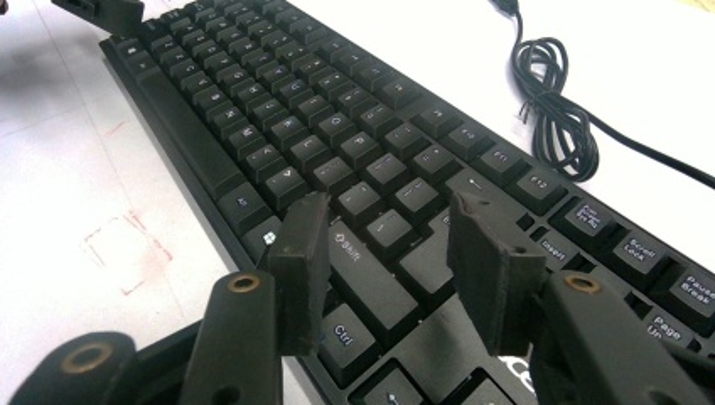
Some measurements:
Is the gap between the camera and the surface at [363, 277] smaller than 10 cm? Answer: nope
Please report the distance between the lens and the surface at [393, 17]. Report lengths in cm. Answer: ~28.1 cm
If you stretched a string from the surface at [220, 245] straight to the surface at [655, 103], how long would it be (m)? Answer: ~0.249 m
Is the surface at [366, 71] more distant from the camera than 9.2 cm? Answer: yep
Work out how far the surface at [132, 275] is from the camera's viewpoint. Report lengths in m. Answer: ~0.159 m
